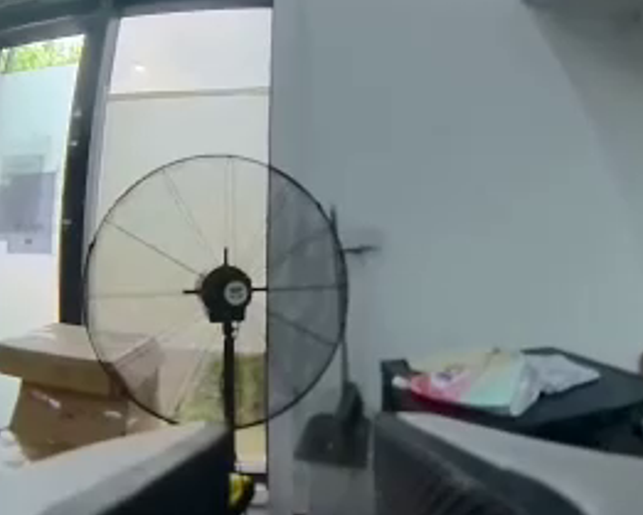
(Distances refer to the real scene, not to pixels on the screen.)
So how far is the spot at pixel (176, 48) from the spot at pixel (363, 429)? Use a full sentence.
The spot at pixel (176, 48) and the spot at pixel (363, 429) are 1.94 metres apart.
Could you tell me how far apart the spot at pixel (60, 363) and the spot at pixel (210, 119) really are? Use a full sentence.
Measured in 3D, the distance from the spot at pixel (60, 363) to the spot at pixel (210, 119) is 1.23 metres.
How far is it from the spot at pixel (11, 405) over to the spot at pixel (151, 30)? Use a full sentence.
The straight-line distance between the spot at pixel (11, 405) and the spot at pixel (151, 30) is 2.18 metres.
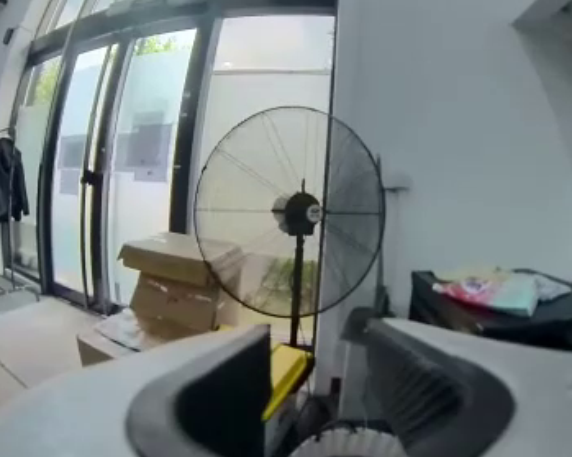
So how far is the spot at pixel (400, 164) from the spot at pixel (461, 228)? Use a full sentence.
The spot at pixel (400, 164) and the spot at pixel (461, 228) are 0.47 metres apart.
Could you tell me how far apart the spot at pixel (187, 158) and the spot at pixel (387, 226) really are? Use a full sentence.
Measured in 3D, the distance from the spot at pixel (187, 158) to the spot at pixel (387, 226) is 1.31 metres.
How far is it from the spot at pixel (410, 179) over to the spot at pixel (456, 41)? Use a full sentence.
The straight-line distance between the spot at pixel (410, 179) and the spot at pixel (456, 41) is 0.89 metres.
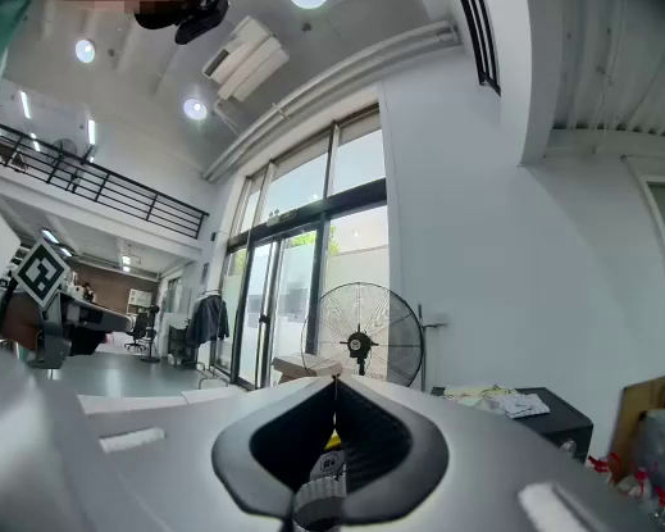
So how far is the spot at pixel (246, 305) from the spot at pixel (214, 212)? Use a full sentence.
The spot at pixel (246, 305) and the spot at pixel (214, 212) are 2.67 metres apart.
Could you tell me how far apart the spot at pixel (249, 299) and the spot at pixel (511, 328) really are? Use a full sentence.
Measured in 3D, the distance from the spot at pixel (249, 299) to the spot at pixel (511, 328) is 3.18 metres.
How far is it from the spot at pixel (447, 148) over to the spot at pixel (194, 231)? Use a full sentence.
The straight-line distance between the spot at pixel (447, 148) and the spot at pixel (194, 231) is 5.07 metres.
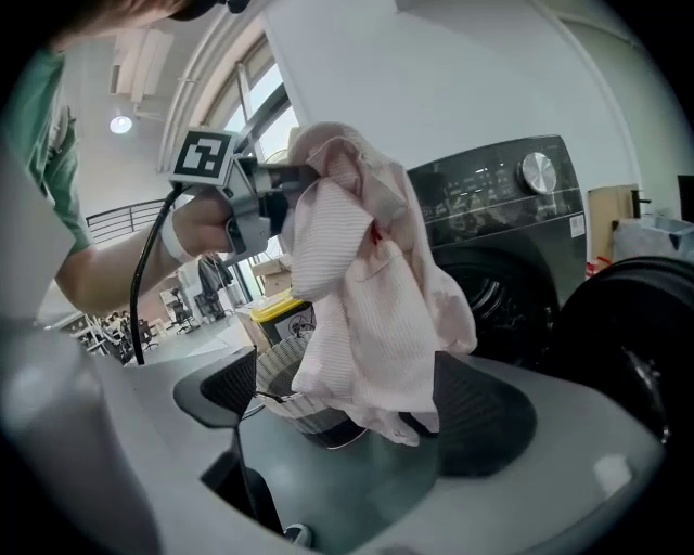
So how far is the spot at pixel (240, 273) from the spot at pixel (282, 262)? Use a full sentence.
The spot at pixel (240, 273) and the spot at pixel (282, 262) are 2.02 metres apart.
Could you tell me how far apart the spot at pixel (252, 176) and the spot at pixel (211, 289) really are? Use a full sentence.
Measured in 3D, the distance from the spot at pixel (252, 176) to the spot at pixel (211, 289) is 3.26 metres.
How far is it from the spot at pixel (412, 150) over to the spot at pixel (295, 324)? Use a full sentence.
The straight-line distance between the spot at pixel (412, 150) and the spot at pixel (295, 324) is 1.21 metres.
